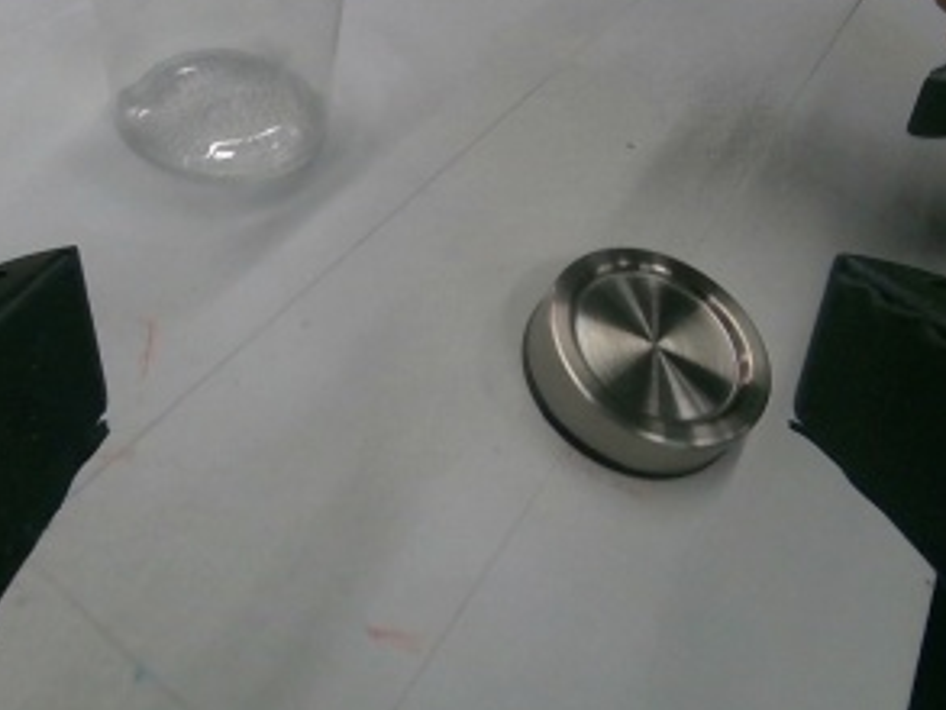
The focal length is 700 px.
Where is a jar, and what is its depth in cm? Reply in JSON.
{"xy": [221, 62], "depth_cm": 21.1}
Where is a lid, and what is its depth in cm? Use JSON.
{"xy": [647, 353], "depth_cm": 20.8}
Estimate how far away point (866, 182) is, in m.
0.314
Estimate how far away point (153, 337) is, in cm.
19.9
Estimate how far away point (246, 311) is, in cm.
21.1
